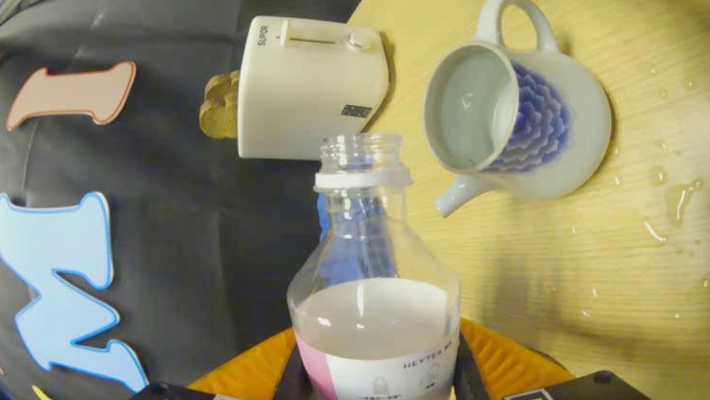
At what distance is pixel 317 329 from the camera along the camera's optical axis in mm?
89

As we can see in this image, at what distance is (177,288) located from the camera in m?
0.39

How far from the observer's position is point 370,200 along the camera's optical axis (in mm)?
94

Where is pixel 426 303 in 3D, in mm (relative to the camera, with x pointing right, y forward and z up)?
(22, 88, -37)

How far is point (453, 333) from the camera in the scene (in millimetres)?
93

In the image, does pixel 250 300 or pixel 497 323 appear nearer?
pixel 497 323

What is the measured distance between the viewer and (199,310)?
39.6cm

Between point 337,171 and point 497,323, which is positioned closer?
point 337,171

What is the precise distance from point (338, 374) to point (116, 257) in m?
0.45

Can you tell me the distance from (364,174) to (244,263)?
0.40m

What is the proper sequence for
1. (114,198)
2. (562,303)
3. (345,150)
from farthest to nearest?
(114,198) → (562,303) → (345,150)

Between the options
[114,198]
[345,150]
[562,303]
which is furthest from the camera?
[114,198]

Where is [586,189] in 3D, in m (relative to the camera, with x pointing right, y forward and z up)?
(0.118, 0.124, 0.006)

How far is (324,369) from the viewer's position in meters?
0.09

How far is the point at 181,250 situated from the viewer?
39.9 centimetres

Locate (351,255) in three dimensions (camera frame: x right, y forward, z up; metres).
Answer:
(-0.001, 0.094, -0.020)

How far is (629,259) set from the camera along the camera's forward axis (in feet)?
0.32

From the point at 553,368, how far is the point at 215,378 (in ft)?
0.39

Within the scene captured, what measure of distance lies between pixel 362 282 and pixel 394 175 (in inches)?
1.53

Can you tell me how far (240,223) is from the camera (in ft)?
1.43

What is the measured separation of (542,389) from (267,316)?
44.3 cm

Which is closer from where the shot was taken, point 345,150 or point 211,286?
point 345,150

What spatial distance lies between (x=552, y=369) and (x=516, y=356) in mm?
17
